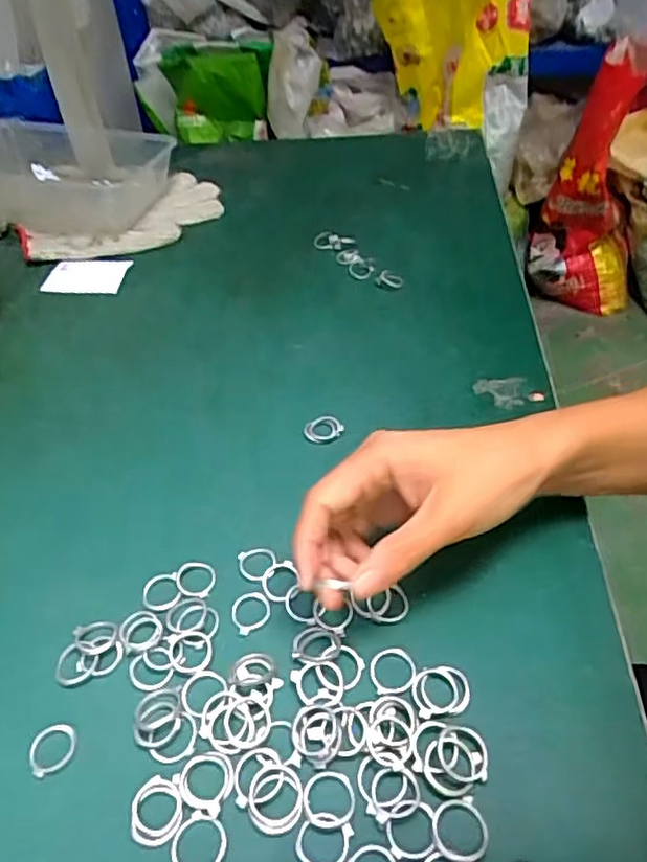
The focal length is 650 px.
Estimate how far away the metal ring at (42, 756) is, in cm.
29.1
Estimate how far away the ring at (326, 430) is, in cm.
42.6
